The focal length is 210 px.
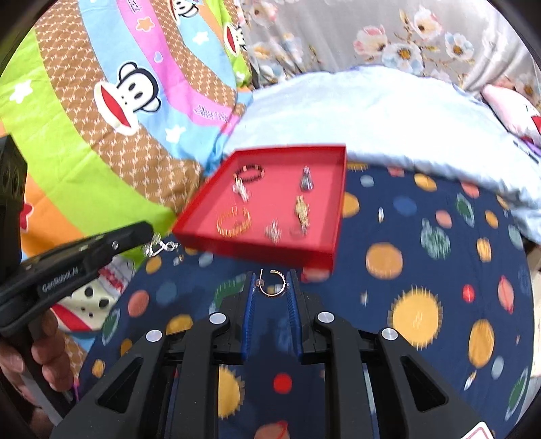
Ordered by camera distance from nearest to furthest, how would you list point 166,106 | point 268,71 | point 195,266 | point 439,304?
1. point 439,304
2. point 195,266
3. point 166,106
4. point 268,71

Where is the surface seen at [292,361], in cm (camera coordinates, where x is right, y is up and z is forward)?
(2.2, -14.2, 18.8)

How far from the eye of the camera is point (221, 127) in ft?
1.674

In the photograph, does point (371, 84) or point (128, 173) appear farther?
point (371, 84)

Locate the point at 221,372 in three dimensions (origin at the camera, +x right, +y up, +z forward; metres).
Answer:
(-0.056, -0.165, 0.191)

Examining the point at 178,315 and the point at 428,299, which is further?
the point at 178,315

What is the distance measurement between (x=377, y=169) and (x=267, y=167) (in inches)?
9.14

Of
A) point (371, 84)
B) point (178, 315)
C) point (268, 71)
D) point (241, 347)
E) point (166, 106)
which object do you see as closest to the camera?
point (241, 347)

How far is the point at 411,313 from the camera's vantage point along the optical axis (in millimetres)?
182

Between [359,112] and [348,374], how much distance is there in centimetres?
60.2

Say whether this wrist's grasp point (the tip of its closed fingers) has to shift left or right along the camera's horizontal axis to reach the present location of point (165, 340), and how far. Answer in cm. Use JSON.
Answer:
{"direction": "left", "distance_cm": 4.1}

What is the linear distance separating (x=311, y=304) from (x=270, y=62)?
4.105 ft

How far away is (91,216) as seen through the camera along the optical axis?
0.273 m

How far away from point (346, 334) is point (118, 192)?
0.439 metres

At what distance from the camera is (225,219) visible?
362 mm

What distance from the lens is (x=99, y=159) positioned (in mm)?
311

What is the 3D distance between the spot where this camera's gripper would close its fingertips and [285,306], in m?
0.119

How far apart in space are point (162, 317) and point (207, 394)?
0.266m

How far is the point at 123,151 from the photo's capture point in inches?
14.27

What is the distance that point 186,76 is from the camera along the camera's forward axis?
1.711 ft

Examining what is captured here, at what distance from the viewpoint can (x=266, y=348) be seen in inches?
8.01

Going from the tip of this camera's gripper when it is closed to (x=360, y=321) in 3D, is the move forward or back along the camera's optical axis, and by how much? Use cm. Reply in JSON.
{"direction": "forward", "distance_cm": 6.7}

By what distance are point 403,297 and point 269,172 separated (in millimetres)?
343

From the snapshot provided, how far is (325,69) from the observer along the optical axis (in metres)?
0.855

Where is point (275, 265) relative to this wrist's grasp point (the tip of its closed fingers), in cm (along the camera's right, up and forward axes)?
(0.4, -1.4, 14.3)

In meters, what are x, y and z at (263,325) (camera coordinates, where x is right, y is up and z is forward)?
(-0.009, -0.113, 0.223)

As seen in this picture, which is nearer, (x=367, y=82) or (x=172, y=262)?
(x=172, y=262)
